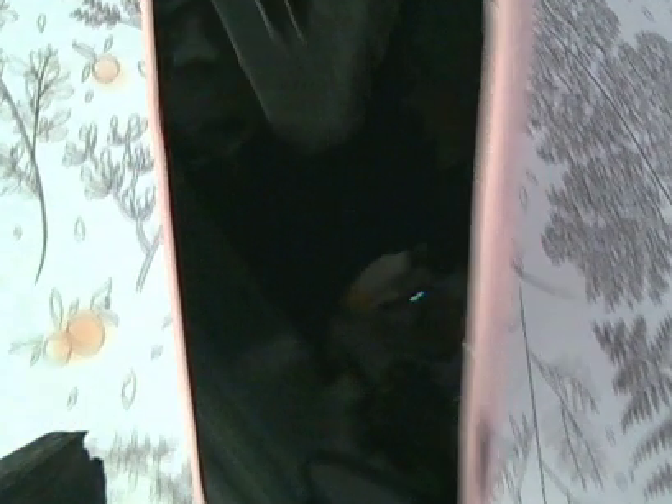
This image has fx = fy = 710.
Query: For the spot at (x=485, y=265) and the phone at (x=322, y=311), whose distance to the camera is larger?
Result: phone at (x=322, y=311)
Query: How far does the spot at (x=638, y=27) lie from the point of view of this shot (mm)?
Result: 279
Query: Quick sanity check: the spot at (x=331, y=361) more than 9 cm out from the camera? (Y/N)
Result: Y.
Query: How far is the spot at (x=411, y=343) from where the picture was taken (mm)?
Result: 127
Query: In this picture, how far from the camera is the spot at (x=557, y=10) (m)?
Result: 0.277
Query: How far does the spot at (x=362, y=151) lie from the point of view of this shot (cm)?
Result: 11.8
